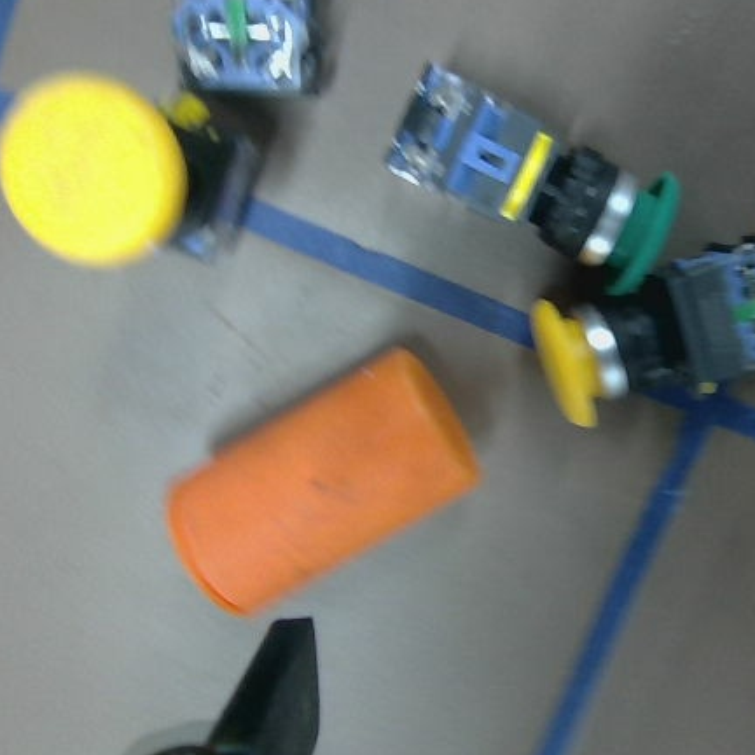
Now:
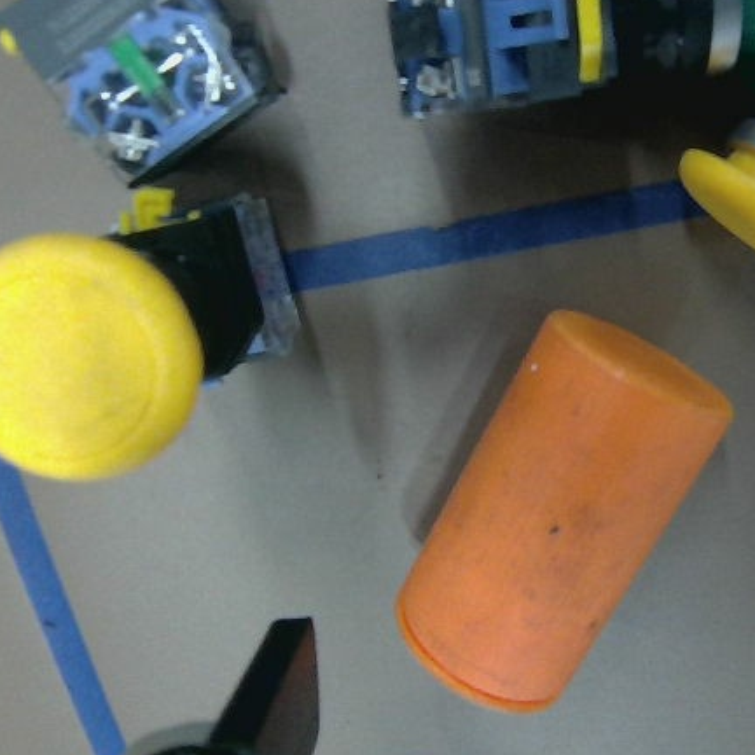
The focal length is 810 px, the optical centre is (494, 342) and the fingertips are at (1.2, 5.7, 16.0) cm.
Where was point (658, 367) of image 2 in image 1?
[447, 422]
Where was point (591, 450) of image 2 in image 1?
[373, 446]
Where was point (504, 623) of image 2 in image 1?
[247, 532]
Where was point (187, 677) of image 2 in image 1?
out of view
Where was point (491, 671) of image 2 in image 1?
[218, 563]
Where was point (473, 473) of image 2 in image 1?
[287, 423]
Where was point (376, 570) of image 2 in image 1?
[166, 458]
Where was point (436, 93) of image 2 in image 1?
[411, 163]
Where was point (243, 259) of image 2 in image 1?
[220, 180]
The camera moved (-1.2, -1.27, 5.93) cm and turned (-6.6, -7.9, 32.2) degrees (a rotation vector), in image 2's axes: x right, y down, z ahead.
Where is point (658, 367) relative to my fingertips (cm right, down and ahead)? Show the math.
In image 1: (447, 422)
Lens distortion: small
With the camera's turn undone = (447, 422) rotated by (6.6, 7.9, -32.2) degrees = (577, 315)
Parallax in x = 577 − 658 = -81 px
Pixels from centre = 577 − 494 = 83 px
Depth = (focal length × move right − pixels from centre × move ahead) / parallax = (810 × (-1.2) − 83 × 5.93) / (-81) = (-972 − 492.19) / (-81) = -1464.19 / (-81) = 18.1 cm
Right of the camera = (x − centre x) × depth / focal length = (658 − 494) × 18.1 / 810 = 3.7 cm
Down from the camera = (y − centre y) × depth / focal length = (367 − 342) × 18.1 / 810 = 0.6 cm
Offset = (right, down, depth) − fingertips = (3.7, 0.6, 18.1) − (1.2, 5.7, 16.0) = (2.5, -5.1, 2.1) cm
Between the fingers? no
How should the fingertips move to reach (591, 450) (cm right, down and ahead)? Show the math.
In image 1: (373, 446)
Lens distortion: small
With the camera's turn undone = (373, 446) rotated by (6.6, 7.9, -32.2) degrees = (528, 374)
Parallax in y = 374 − 450 = -76 px
Pixels from centre = 374 − 342 = 32 px
Depth = (focal length × move down − pixels from centre × move ahead) / parallax = (810 × (-1.27) − 32 × 5.93) / (-76) = (-1028.7 − 189.76) / (-76) = -1218.46 / (-76) = 16.0 cm
Right of the camera = (x − centre x) × depth / focal length = (591 − 494) × 16.0 / 810 = 1.9 cm
Down from the camera = (y − centre y) × depth / focal length = (450 − 342) × 16.0 / 810 = 2.1 cm
Offset = (right, down, depth) − fingertips = (1.9, 2.1, 16.0) − (1.2, 5.7, 16.0) = (0.7, -3.6, 0.0) cm
Between the fingers? no
